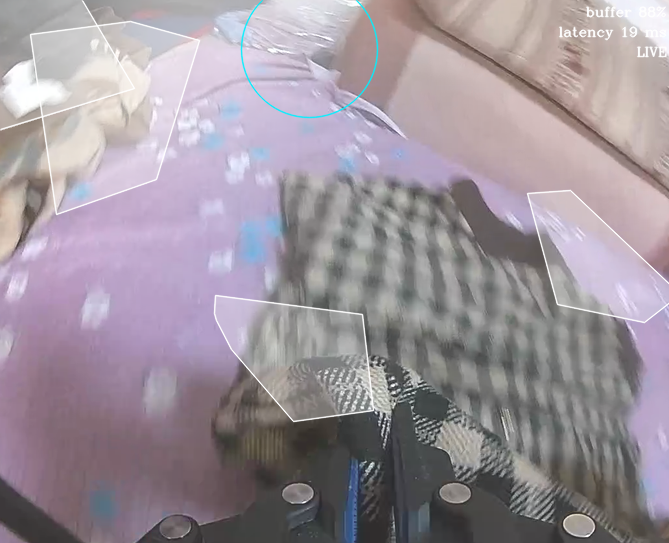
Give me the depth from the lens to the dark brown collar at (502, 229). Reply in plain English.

I'd estimate 18.3 inches.

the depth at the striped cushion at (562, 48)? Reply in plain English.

19.4 inches or so.

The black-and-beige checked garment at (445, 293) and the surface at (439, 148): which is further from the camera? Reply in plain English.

Probably the surface at (439, 148).

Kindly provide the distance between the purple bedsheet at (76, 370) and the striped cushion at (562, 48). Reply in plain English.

About 28.8 inches apart.

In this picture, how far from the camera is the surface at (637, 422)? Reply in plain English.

The surface at (637, 422) sits about 14.4 inches away.

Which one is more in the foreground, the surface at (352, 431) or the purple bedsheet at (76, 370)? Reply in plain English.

The surface at (352, 431) is nearer the lens.

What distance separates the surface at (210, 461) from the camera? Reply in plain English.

About 8.5 inches.

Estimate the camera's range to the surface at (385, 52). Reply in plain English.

The surface at (385, 52) sits about 21.9 inches away.

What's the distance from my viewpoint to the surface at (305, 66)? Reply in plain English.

About 21.7 inches.

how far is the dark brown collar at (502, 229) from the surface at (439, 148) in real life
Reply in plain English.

It's about 8.8 inches.

